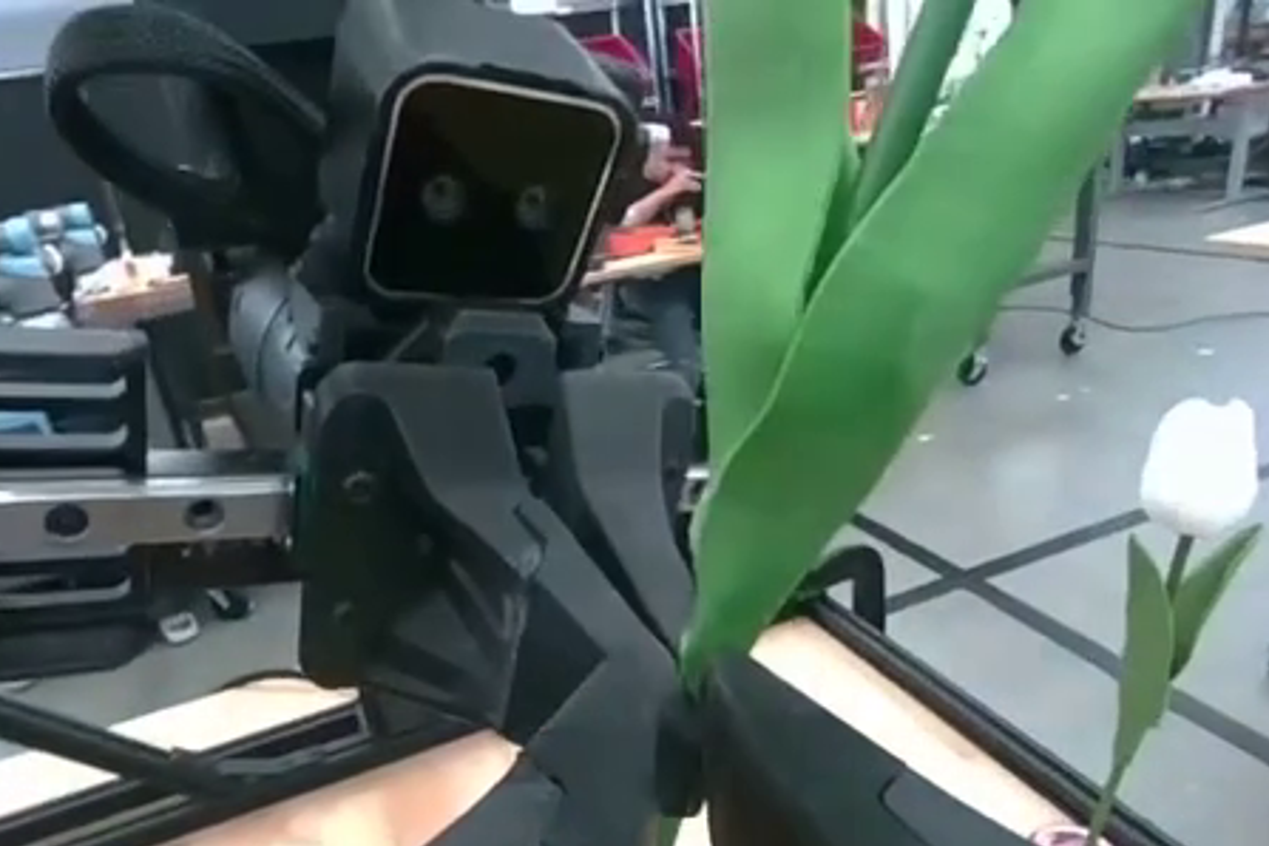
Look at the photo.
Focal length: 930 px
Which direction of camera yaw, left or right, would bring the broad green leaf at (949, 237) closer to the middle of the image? right
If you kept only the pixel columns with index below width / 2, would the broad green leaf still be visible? no
